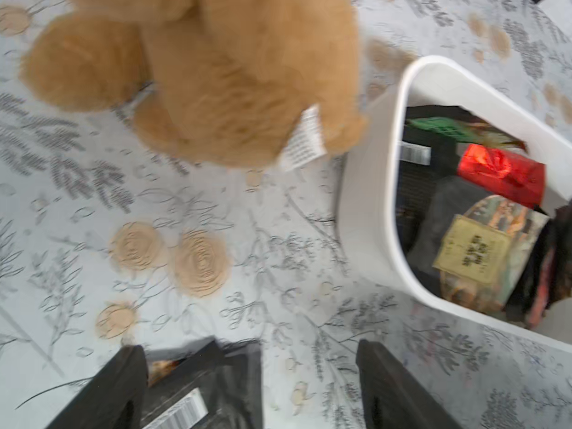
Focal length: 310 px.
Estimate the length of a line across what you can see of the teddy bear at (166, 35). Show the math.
Physical span ~ 14.8 cm
Edges: (39, 35), (359, 35)
Span in the image = 359 - 39 = 320 px
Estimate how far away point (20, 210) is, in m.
0.166
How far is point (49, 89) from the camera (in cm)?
14.8
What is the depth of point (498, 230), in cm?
21.7
